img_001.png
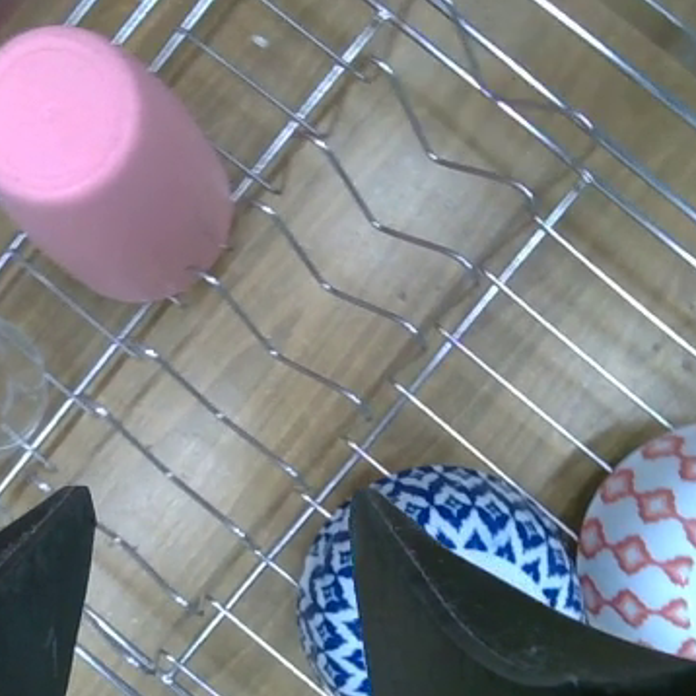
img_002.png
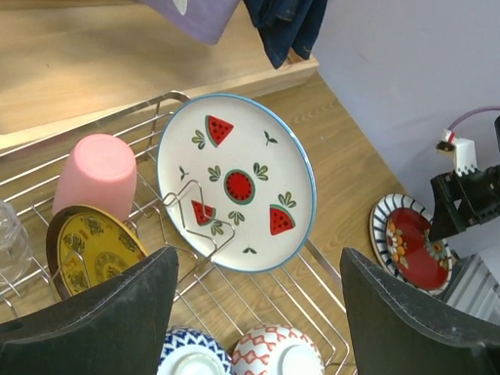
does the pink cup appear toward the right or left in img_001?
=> Left.
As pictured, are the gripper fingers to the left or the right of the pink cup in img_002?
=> Right.
